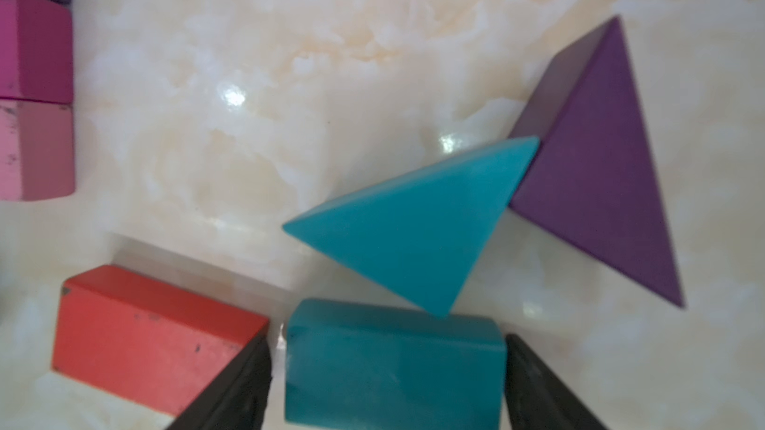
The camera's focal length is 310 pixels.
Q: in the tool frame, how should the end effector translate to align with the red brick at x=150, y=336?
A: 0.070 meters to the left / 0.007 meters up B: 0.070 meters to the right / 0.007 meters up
A
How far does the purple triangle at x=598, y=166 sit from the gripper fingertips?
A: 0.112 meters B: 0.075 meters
B
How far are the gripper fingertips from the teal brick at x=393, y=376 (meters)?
0.008 meters
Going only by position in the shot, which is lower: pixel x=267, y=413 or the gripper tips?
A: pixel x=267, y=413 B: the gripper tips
A
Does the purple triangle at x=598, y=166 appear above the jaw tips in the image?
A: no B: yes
B
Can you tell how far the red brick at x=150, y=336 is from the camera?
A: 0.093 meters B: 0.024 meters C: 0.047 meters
A
